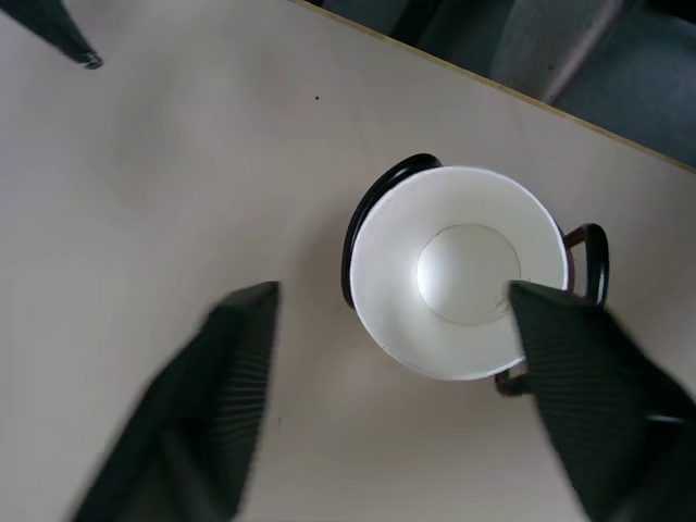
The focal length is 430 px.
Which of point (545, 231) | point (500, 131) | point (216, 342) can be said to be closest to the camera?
point (216, 342)

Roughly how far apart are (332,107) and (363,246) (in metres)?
0.151

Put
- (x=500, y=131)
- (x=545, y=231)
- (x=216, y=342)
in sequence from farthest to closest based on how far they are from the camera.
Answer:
(x=500, y=131) → (x=545, y=231) → (x=216, y=342)

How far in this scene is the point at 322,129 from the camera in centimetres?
29.1

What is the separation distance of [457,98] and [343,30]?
0.303 feet

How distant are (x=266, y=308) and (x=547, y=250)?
122mm

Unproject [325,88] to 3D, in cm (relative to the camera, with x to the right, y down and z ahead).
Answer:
(-1.5, -11.9, 29.1)

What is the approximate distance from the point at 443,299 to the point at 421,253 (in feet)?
0.088

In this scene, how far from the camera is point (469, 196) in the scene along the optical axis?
0.185m

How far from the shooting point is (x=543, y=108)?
0.252m

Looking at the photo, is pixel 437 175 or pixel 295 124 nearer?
pixel 437 175

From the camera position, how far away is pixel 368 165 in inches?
11.11

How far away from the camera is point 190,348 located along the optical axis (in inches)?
2.75

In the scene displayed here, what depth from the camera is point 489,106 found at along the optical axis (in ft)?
0.855

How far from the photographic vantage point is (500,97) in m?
0.259

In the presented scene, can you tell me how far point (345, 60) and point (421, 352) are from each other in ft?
0.676

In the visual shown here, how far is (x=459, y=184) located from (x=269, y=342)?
115 mm

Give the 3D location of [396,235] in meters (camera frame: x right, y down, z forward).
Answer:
(0.023, -0.013, 0.200)

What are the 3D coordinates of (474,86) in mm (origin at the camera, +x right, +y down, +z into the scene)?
(79, -109, 263)

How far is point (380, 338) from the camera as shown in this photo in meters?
0.174

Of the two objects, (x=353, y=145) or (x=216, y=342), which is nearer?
(x=216, y=342)

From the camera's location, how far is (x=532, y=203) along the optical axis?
15.7 cm

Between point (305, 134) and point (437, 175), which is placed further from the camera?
point (305, 134)
